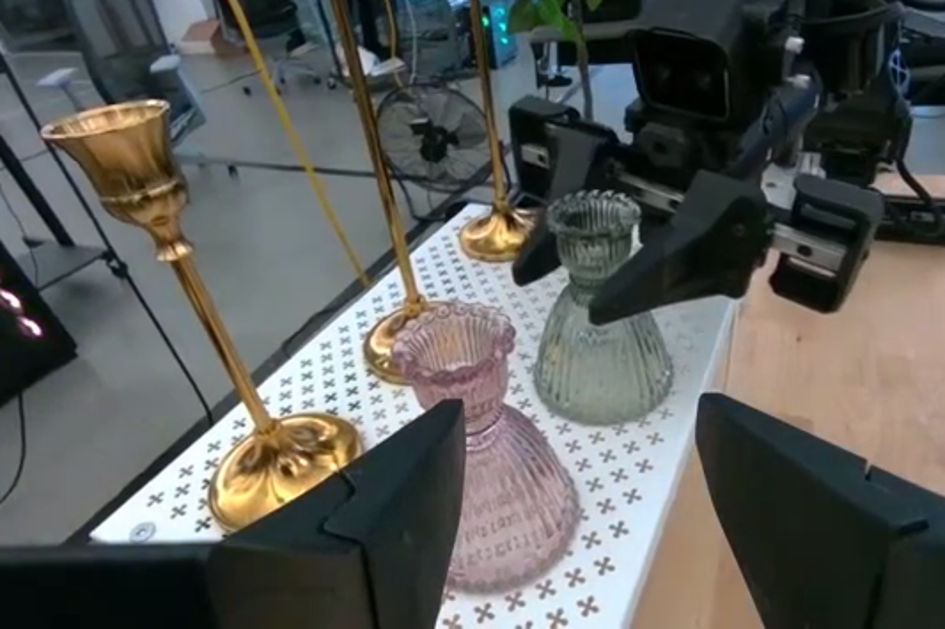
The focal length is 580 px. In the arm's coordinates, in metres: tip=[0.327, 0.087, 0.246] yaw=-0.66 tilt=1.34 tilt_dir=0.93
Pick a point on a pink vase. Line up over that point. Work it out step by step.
Pink vase: at (454, 346)
Spot straight below the gripper: below the picture
Gap right in the picture ≈ -0.035 m
Gap up in the picture ≈ 0.063 m
Picture right, in the arm's axes = (cos(yaw), sin(yaw)) = (cos(-0.66), sin(-0.66)) = (0.790, -0.613)
Picture up, in the arm's axes = (-sin(yaw), cos(yaw)) = (0.613, 0.790)
Move = gap right * picture right + gap up * picture up = -0.035 * (0.790, -0.613) + 0.063 * (0.613, 0.790) = (0.011, 0.071) m
New position = tip + move = (0.327, 0.087) + (0.011, 0.071) = (0.338, 0.158) m
Length of the move = sqrt(0.011^2 + 0.071^2) = 0.072 m
Lined up already (within 0.02 m)? 0.072 >= 0.02, so no
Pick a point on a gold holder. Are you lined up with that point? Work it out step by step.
Gold holder: at (300, 445)
Spot straight below the gripper: below the picture
Gap right in the picture ≈ -0.116 m
Gap up in the picture ≈ 0.092 m
Picture right, in the arm's axes = (cos(yaw), sin(yaw)) = (cos(-0.66), sin(-0.66)) = (0.790, -0.613)
Picture up, in the arm's axes = (-sin(yaw), cos(yaw)) = (0.613, 0.790)
Move = gap right * picture right + gap up * picture up = -0.116 * (0.790, -0.613) + 0.092 * (0.613, 0.790) = (-0.035, 0.144) m
New position = tip + move = (0.327, 0.087) + (-0.035, 0.144) = (0.292, 0.231) m
Length of the move = sqrt((-0.035)^2 + 0.144^2) = 0.148 m
Lined up (within 0.02 m)? 0.148 >= 0.02, so no
